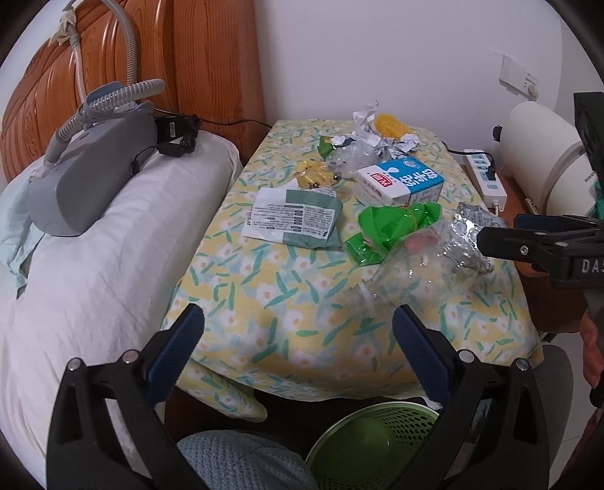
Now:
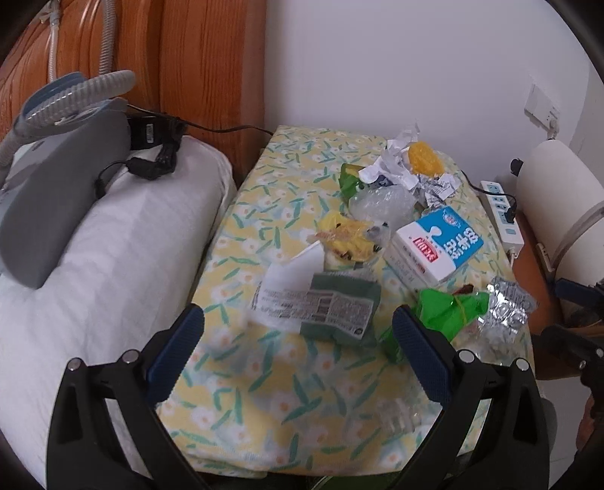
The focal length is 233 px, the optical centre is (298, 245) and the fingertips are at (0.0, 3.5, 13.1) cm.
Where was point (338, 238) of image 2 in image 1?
[307, 173]
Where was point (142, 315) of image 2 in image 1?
[167, 239]
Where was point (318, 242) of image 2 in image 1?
[294, 178]
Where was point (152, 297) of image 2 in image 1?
[175, 228]
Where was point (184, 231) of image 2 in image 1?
[202, 190]
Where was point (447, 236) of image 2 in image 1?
[404, 173]
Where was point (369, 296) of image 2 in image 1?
[330, 206]
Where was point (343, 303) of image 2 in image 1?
[311, 213]
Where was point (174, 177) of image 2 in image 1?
[194, 155]
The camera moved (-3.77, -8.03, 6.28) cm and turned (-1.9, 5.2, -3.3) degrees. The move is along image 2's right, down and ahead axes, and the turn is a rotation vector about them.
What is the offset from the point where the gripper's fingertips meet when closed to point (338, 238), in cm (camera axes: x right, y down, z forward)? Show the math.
Match in image 1: (307, 173)
Lens distortion: small
Corrected for the turn = (307, 173) rotated by (1.9, -5.2, 3.3) degrees = (290, 164)
Disparity in y = 164 - 238 = -74 px
Pixels from centre = 164 - 245 = -81 px
Depth = (focal length * move down - pixels from centre * move ahead) / disparity = (233 * (-8.03) - (-81) * 6.28) / (-74) = (-1870.99 - (-508.68)) / (-74) = -1362.31 / (-74) = 18.4 cm
Right of the camera = (x - centre x) * depth / focal length = (338 - 298) * 18.4 / 233 = 3.2 cm
Down from the camera = (y - centre y) * depth / focal length = (238 - 245) * 18.4 / 233 = -0.6 cm
From the fingertips = (right, down, depth) - fingertips = (3.2, -0.6, 18.4) - (0.0, 3.5, 13.1) = (3.2, -4.1, 5.3) cm
Would closing now pinch that exact spot? no
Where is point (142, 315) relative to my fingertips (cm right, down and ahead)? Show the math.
Match in image 1: (167, 239)
Lens distortion: too large to triangulate
Depth: about 15.1 cm
Right of the camera: about -12.5 cm
Down from the camera: about 5.6 cm
From the fingertips = (right, down, depth) - fingertips = (-12.5, 5.6, 15.1) - (0.0, 3.5, 13.1) = (-12.5, 2.1, 2.0) cm
Would closing now pinch that exact spot? no
